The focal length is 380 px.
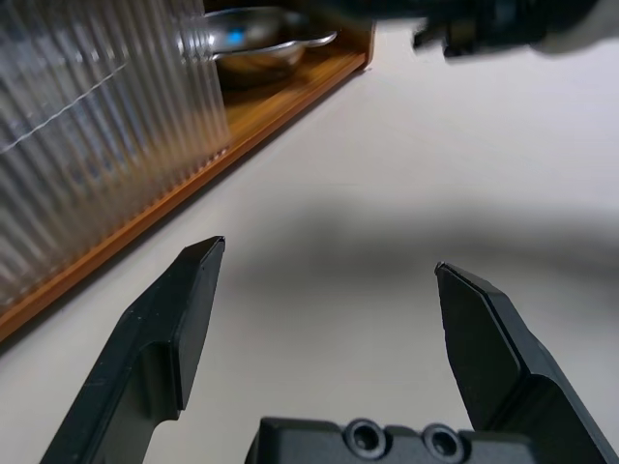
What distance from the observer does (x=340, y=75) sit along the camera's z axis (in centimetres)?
37.4

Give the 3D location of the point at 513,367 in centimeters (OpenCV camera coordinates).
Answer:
(3.9, 2.6, 7.2)

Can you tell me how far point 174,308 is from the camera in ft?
0.241

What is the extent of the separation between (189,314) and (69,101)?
0.169 meters

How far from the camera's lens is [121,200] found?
0.765ft

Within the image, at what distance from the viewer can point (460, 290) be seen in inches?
3.77

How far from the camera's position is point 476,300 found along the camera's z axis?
88 mm

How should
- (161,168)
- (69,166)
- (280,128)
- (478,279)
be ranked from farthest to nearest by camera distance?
(280,128) > (161,168) > (69,166) > (478,279)

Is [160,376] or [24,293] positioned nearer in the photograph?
[160,376]

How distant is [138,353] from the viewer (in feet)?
0.213

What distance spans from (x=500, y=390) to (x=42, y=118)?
216 millimetres

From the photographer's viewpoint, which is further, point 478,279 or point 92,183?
point 92,183

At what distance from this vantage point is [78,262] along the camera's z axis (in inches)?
8.88

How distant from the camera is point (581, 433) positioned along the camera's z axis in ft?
0.204

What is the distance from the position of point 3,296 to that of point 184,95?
151mm

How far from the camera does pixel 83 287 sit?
0.241 meters

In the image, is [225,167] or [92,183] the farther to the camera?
[225,167]

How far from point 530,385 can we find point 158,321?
0.230 feet

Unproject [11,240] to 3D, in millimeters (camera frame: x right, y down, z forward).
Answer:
(-152, 4, 192)

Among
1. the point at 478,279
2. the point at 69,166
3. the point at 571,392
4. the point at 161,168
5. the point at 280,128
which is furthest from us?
the point at 280,128

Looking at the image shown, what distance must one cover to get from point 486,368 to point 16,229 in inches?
8.67

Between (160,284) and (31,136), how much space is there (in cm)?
15.5

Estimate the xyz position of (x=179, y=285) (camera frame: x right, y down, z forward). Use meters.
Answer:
(-0.027, 0.011, 0.079)
